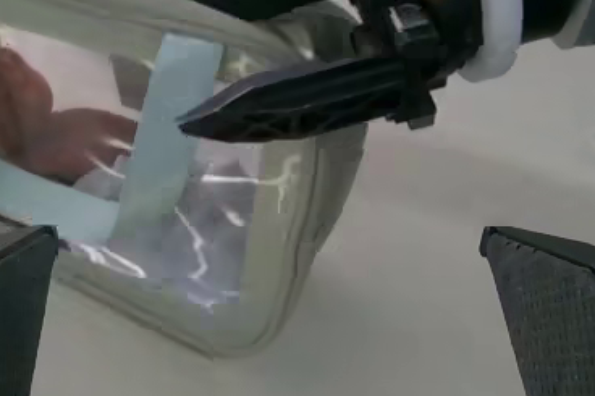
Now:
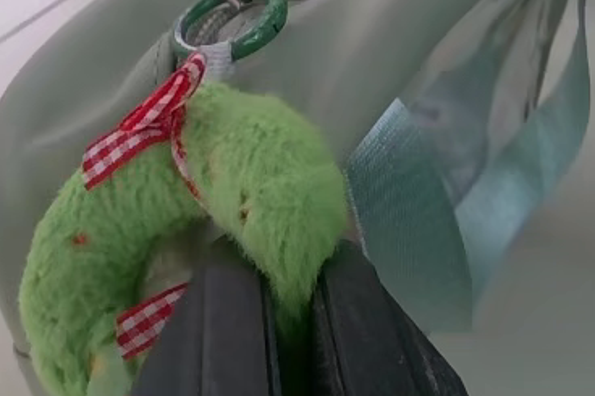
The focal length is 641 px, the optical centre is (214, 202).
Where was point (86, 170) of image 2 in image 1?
moved
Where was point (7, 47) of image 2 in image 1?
out of view
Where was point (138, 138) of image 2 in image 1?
moved
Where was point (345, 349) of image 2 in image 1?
on the gripper
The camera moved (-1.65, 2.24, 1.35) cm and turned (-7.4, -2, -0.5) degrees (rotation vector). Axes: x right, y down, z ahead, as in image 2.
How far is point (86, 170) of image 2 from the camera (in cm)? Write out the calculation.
Match in image 1: it moved, so can't triangulate
Depth by eye ≈ 9.6 cm
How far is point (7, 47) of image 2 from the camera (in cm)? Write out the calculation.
Match in image 1: out of view, so can't triangulate
Depth by eye ≈ 39.0 cm
